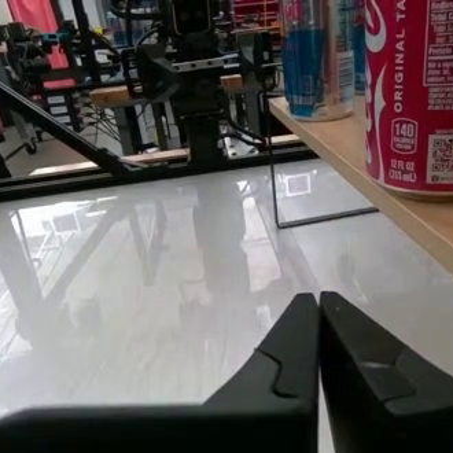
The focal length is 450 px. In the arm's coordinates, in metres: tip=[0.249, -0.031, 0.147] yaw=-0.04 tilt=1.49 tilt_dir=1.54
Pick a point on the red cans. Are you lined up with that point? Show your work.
Red cans: pixel (448, 83)
Where the gripper would land if lowered straight down: below the picture
Offset right in the picture ≈ 0.061 m
Offset up in the picture ≈ 0.095 m
Picture right, in the arm's axes = (cos(yaw), sin(yaw)) = (cos(-0.04), sin(-0.04)) = (0.999, -0.040)
Picture up, in the arm's axes = (-sin(yaw), cos(yaw)) = (0.040, 0.999)
Move = offset right · picture right + offset up · picture up = 0.061 · (0.999, -0.040) + 0.095 · (0.040, 0.999) = (0.065, 0.092) m
New position = tip + move = (0.249, -0.031) + (0.065, 0.092) = (0.314, 0.061) m
Length of the move = √(0.065² + 0.092²) = 0.113 m
Lined up (within 0.02 m)? 0.113 ≥ 0.02, so no
